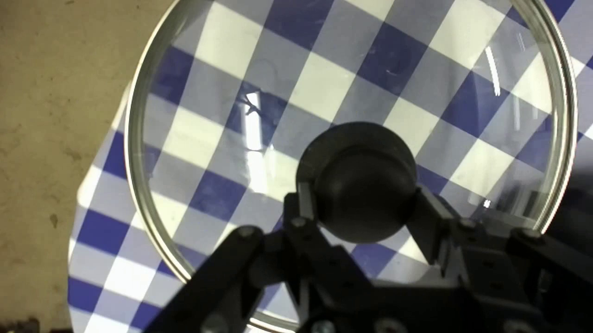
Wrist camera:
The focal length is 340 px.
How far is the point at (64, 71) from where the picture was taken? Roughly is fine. Roughly 1.04 m.
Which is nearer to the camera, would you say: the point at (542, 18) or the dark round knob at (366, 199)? The dark round knob at (366, 199).
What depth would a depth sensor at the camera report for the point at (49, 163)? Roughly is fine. Roughly 1.14 m.
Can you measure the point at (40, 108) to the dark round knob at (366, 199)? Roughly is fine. Roughly 1.27 m.
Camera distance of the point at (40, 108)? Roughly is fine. Roughly 1.08 m.
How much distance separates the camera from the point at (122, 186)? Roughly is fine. Roughly 0.32 m.
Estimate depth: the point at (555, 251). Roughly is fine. Roughly 0.11 m.
